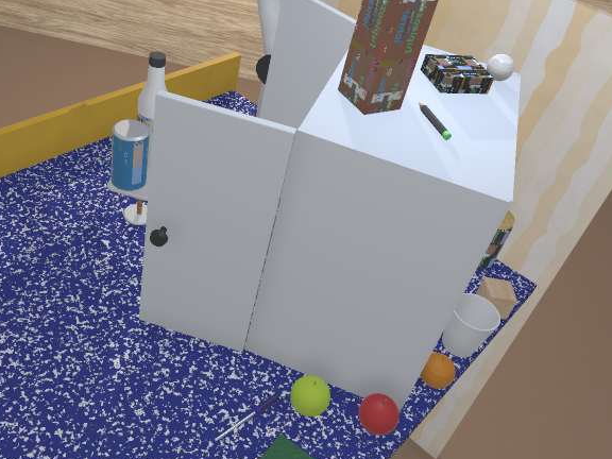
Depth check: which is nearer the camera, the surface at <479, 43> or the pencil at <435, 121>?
the pencil at <435, 121>
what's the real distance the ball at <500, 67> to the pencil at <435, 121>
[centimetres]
roughly 21.5 cm
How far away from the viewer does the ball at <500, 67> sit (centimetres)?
roughly 103.2 cm
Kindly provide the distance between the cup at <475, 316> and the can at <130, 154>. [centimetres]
roughly 70.1 cm
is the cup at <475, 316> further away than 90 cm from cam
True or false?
true
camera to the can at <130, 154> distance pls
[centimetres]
roughly 112.7 cm
